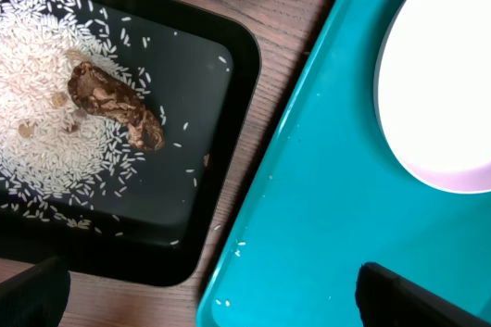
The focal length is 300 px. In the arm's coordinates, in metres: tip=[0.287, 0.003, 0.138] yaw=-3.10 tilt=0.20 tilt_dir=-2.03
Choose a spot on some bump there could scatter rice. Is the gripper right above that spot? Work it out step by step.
Bump there could scatter rice: pixel (9, 102)
Where the gripper would land: (195, 160)
Gap right in the image ≈ -0.126 m
Gap up in the image ≈ 0.044 m
Image right, in the arm's axes = (cos(yaw), sin(yaw)) = (cos(-3.10), sin(-3.10)) = (-0.999, -0.042)
Image up, in the arm's axes = (-sin(yaw), cos(yaw)) = (0.042, -0.999)
Move = gap right * image right + gap up * image up = -0.126 * (-0.999, -0.042) + 0.044 * (0.042, -0.999) = (0.128, -0.039) m
Goal = tip + move = (0.287, 0.003) + (0.128, -0.039) = (0.415, -0.036) m
Length of the move = sqrt(0.128^2 + (-0.039)^2) = 0.134 m
Lined up (within 0.02 m)? 0.134 >= 0.02, so no
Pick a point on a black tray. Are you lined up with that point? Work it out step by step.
Black tray: pixel (227, 75)
Where the gripper would land: (195, 160)
Gap right in the image ≈ 0.024 m
Gap up in the image ≈ 0.063 m
Image right, in the arm's axes = (cos(yaw), sin(yaw)) = (cos(-3.10), sin(-3.10)) = (-0.999, -0.042)
Image up, in the arm's axes = (-sin(yaw), cos(yaw)) = (0.042, -0.999)
Move = gap right * image right + gap up * image up = 0.024 * (-0.999, -0.042) + 0.063 * (0.042, -0.999) = (-0.021, -0.064) m
Goal = tip + move = (0.287, 0.003) + (-0.021, -0.064) = (0.266, -0.061) m
Length of the move = sqrt((-0.021)^2 + (-0.064)^2) = 0.067 m
Lined up (within 0.02 m)? 0.067 >= 0.02, so no
